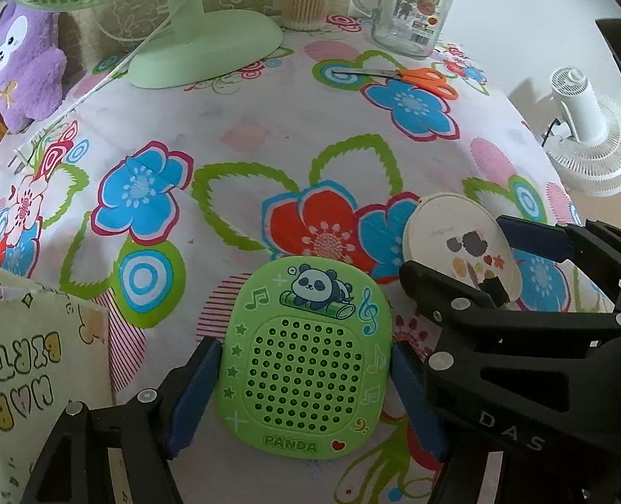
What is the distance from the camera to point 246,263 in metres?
0.14

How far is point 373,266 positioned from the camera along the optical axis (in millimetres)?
141

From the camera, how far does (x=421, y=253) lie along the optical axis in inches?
5.04

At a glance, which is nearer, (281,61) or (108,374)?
(108,374)

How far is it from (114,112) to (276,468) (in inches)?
11.69

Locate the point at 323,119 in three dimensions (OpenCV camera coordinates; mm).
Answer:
(9, -95, 180)

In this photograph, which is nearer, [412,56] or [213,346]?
[213,346]

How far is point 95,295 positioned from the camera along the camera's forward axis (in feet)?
0.40

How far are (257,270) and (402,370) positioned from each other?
7.6 cm

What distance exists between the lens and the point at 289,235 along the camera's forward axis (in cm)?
14.4

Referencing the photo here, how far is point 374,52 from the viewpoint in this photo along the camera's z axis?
0.765 feet

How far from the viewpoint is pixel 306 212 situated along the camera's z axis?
0.492 ft

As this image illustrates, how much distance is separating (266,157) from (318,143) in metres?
0.04

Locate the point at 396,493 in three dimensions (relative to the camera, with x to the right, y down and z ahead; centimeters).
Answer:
(4.6, 12.4, 9.5)

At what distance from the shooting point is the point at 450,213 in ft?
0.46

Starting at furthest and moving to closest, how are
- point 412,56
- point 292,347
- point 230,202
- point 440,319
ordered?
point 412,56
point 230,202
point 292,347
point 440,319

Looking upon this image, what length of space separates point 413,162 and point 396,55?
0.17m

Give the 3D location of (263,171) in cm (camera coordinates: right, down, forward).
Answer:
(-2.8, -4.8, 15.8)

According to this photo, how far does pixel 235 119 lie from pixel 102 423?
0.19m

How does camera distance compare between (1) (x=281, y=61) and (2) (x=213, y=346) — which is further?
(1) (x=281, y=61)

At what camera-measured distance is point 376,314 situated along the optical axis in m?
0.12

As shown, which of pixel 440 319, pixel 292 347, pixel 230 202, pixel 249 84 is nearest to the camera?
pixel 440 319

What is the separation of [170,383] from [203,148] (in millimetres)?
145
